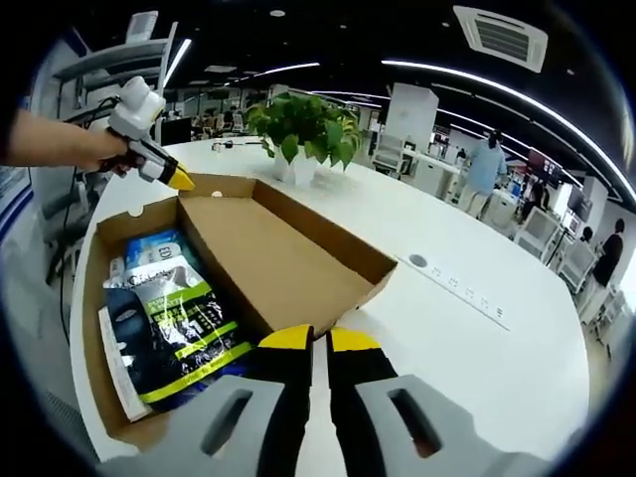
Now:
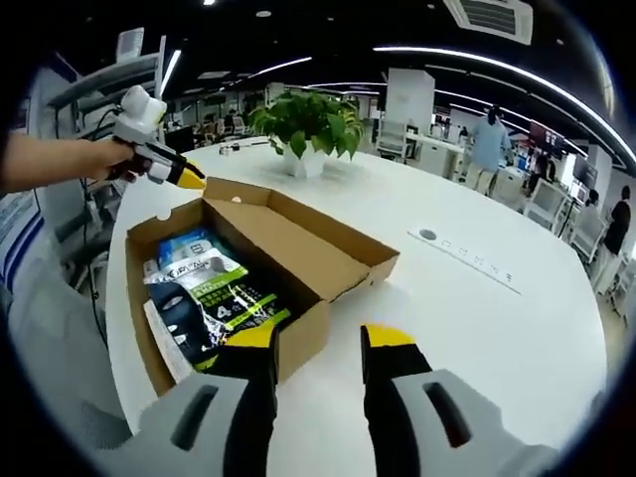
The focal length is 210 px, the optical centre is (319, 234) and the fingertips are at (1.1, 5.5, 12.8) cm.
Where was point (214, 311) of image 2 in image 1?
[167, 334]
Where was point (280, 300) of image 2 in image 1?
[240, 331]
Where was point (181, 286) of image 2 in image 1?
[137, 297]
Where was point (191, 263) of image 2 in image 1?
[153, 270]
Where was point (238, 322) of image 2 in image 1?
[190, 351]
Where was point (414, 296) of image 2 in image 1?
[395, 329]
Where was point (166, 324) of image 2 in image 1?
[117, 339]
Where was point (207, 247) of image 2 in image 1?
[175, 253]
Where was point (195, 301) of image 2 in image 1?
[148, 318]
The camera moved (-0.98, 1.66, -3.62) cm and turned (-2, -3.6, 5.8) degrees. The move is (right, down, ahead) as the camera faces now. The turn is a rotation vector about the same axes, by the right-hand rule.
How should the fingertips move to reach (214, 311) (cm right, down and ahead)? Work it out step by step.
Match in image 1: (167, 334)
Lens distortion: too large to triangulate
Depth ≈ 16.9 cm
Right of the camera ≈ -9.7 cm
Down from the camera ≈ 7.1 cm
Offset = (right, down, depth) - fingertips = (-9.7, 7.1, 16.9) - (1.1, 5.5, 12.8) = (-10.8, 1.6, 4.1) cm
Would closing now pinch that exact spot? no
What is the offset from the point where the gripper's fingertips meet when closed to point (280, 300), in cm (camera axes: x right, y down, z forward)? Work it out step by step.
Match in image 1: (240, 331)
Lens distortion: too large to triangulate
Depth ≈ 19.9 cm
Right of the camera ≈ -3.8 cm
Down from the camera ≈ 6.5 cm
Offset = (right, down, depth) - fingertips = (-3.8, 6.5, 19.9) - (1.1, 5.5, 12.8) = (-4.9, 1.0, 7.1) cm
Would closing now pinch that exact spot? no
